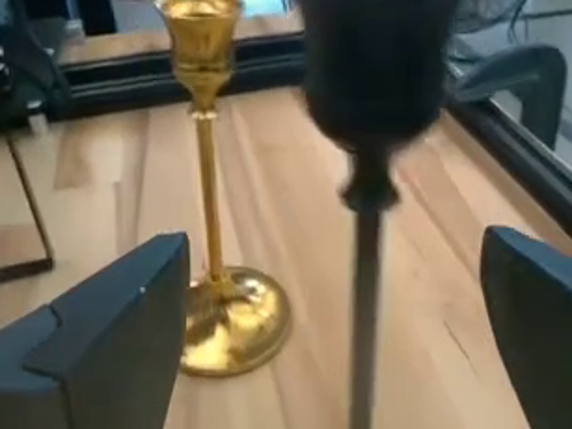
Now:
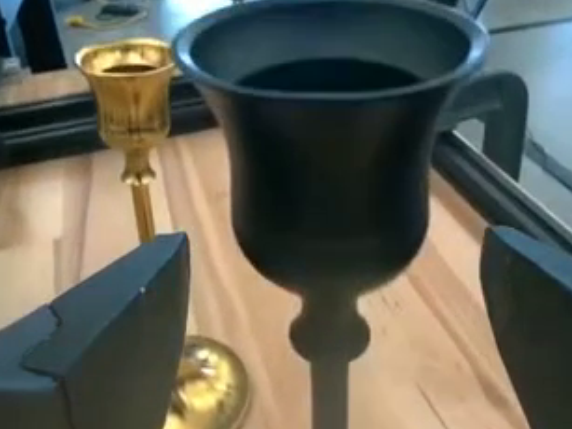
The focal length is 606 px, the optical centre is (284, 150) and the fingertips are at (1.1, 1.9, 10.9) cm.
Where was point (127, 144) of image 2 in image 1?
[195, 81]
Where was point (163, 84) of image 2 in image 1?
[228, 29]
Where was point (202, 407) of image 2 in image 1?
[245, 325]
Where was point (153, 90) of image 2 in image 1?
[221, 33]
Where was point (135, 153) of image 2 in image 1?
[201, 90]
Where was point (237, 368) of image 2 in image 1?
[279, 297]
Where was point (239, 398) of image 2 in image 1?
[279, 322]
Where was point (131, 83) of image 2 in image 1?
[202, 25]
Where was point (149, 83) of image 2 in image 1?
[218, 26]
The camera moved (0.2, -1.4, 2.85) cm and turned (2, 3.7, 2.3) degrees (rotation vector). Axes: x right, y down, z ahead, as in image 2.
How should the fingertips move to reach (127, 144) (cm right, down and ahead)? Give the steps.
Same point in image 1: (195, 81)
Lens distortion: small
Corrected for the turn = (195, 81) rotated by (-2, -3.7, -2.3) degrees = (153, 106)
Shift in y = 106 - 144 = -38 px
Pixels from centre = 106 - 150 = -44 px
Depth = (focal length · move down - pixels from centre · move ahead) / shift = (606 · (-1.4) - (-44) · 2.85) / (-38) = (-848.4 - (-125.4)) / (-38) = -723 / (-38) = 19.0 cm
Right of the camera = (x - centre x) · depth / focal length = (127 - 284) · 19.0 / 606 = -4.9 cm
Down from the camera = (y - centre y) · depth / focal length = (144 - 150) · 19.0 / 606 = -0.2 cm
Offset = (right, down, depth) - fingertips = (-4.9, -0.2, 19.0) - (1.1, 1.9, 10.9) = (-6.0, -2.1, 8.1) cm
Is that point where the fingertips would close? no
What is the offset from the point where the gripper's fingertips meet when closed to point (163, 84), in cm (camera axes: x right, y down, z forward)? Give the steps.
Same point in image 1: (228, 29)
Lens distortion: small
Corrected for the turn = (228, 29) rotated by (-2, -3.7, -2.3) degrees = (184, 53)
Shift in y = 53 - 84 = -31 px
Pixels from centre = 53 - 150 = -97 px
Depth = (focal length · move down - pixels from centre · move ahead) / shift = (606 · (-1.4) - (-97) · 2.85) / (-31) = (-848.4 - (-276.45)) / (-31) = -571.95 / (-31) = 18.5 cm
Right of the camera = (x - centre x) · depth / focal length = (163 - 284) · 18.5 / 606 = -3.7 cm
Down from the camera = (y - centre y) · depth / focal length = (84 - 150) · 18.5 / 606 = -2.0 cm
Offset = (right, down, depth) - fingertips = (-3.7, -2.0, 18.5) - (1.1, 1.9, 10.9) = (-4.8, -3.9, 7.6) cm
Is that point where the fingertips would close? no
